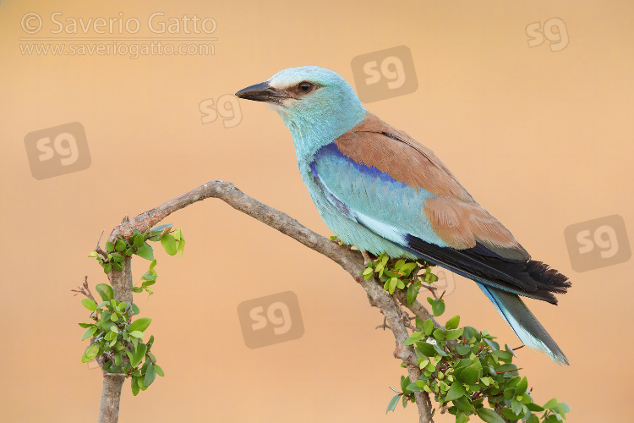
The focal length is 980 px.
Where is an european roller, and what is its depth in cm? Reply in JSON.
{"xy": [403, 198], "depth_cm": 67.5}
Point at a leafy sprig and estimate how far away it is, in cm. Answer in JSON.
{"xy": [120, 314], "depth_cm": 63.4}
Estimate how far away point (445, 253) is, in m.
0.655
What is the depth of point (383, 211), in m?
0.675
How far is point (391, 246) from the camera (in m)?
0.675
